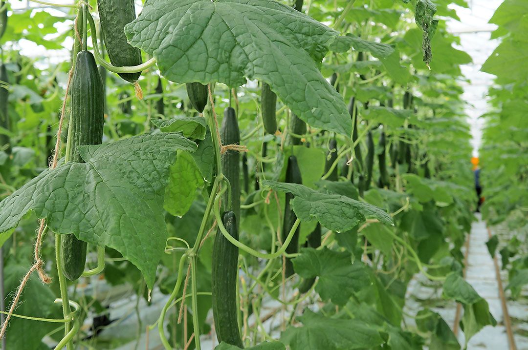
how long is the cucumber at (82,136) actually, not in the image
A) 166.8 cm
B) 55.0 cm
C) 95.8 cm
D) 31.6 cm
D)
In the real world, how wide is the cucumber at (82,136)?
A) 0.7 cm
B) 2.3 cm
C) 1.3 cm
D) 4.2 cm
D)
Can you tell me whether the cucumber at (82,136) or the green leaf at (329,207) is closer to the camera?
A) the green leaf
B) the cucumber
B)
